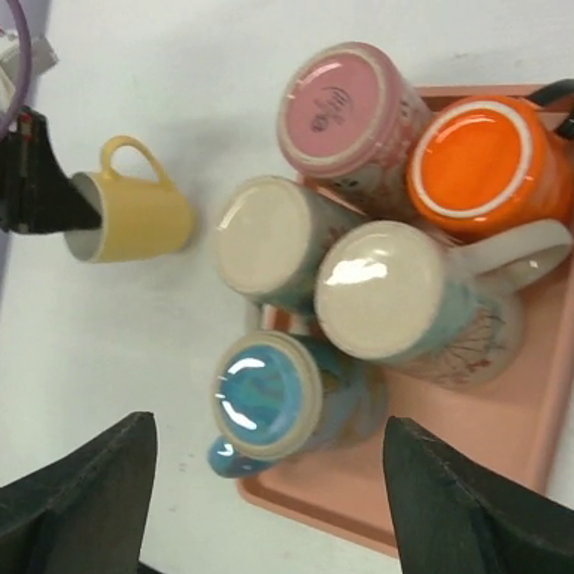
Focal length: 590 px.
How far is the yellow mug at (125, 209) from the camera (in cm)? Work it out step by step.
Actual size ≈ 11.4 cm
Opposite edges: (71, 252), (167, 177)
Size in the image = √((167 − 71)² + (252 − 177)²) = 122 px
Distance from the camera = focal length × actual size ÷ size in the image = 590 × 11.4 ÷ 122 = 55.1 cm
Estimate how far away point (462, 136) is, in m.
0.346
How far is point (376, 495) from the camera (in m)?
0.451
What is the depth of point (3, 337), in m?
0.766
